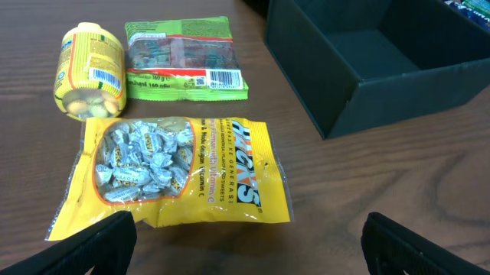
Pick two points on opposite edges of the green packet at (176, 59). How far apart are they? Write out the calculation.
True size ≈ 12.0 cm
Edges: (129, 61), (236, 58)
Size in the image = √((236 − 129)² + (61 − 58)²) = 107 px
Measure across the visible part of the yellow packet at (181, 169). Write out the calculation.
True size ≈ 16.6 cm
Edges: (69, 179), (278, 162)
Size in the image = √((278 − 69)² + (179 − 162)²) = 210 px
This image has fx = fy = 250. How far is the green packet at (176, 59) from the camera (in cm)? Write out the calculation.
Distance = focal length × true size ÷ size in the image = 250 × 12.0 ÷ 107 = 28.0 cm
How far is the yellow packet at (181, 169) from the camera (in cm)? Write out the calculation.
Distance = focal length × true size ÷ size in the image = 250 × 16.6 ÷ 210 = 19.8 cm
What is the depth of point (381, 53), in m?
0.363
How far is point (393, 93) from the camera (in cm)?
22.8
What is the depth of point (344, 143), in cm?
26.3
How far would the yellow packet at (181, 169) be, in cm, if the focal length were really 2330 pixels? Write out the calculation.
Distance = focal length × true size ÷ size in the image = 2330 × 16.6 ÷ 210 = 184.2 cm
